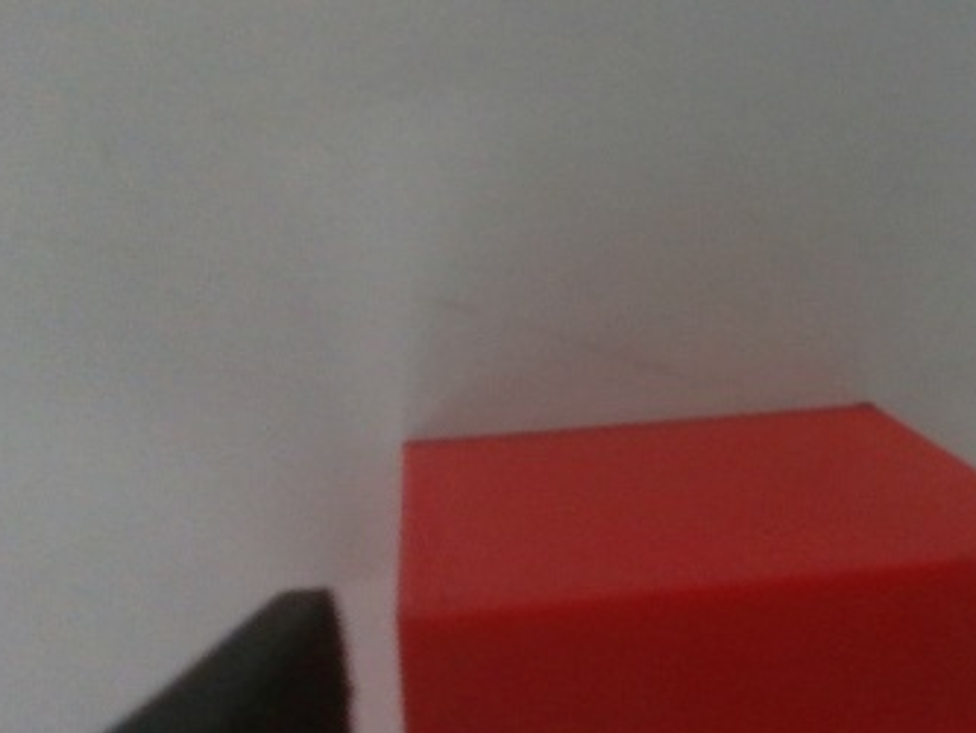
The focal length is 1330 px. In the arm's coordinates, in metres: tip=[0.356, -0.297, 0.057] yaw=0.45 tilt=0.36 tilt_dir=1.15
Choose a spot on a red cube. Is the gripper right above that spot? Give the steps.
Red cube: at (745, 634)
Going straight down, the gripper lands at: (732, 686)
Offset right in the image ≈ -0.006 m
Offset up in the image ≈ 0.012 m
Image right, in the arm's axes = (cos(yaw), sin(yaw)) = (cos(0.45), sin(0.45)) = (0.900, 0.435)
Image up, in the arm's axes = (-sin(yaw), cos(yaw)) = (-0.435, 0.900)
Move = offset right × image right + offset up × image up = -0.006 × (0.900, 0.435) + 0.012 × (-0.435, 0.900) = (-0.011, 0.008) m
Goal = tip + move = (0.356, -0.297) + (-0.011, 0.008) = (0.345, -0.289) m
Distance to move = √((-0.011)² + 0.008²) = 0.014 m
Lined up (within 0.02 m)? 0.014 < 0.02, so yes
